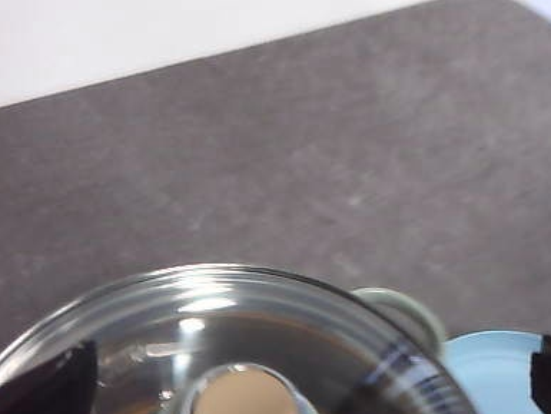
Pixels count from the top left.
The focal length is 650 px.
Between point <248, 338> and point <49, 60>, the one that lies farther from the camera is point <49, 60>.
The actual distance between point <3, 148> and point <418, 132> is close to 42cm.
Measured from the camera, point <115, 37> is 69cm away.
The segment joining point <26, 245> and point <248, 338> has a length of 26cm.
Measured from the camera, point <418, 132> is 72cm away.
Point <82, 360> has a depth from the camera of 12cm.
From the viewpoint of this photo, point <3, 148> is 62cm away.
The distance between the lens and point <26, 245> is 54cm.
